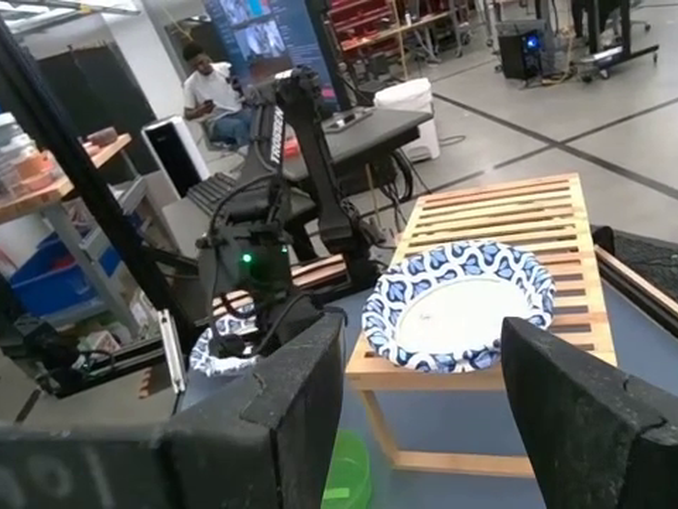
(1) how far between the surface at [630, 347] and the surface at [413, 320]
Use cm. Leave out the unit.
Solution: 33.9
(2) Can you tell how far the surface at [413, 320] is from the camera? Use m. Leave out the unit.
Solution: 0.467
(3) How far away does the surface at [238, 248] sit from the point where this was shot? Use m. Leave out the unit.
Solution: 0.553
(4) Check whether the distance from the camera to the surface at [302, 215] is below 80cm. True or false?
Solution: False.
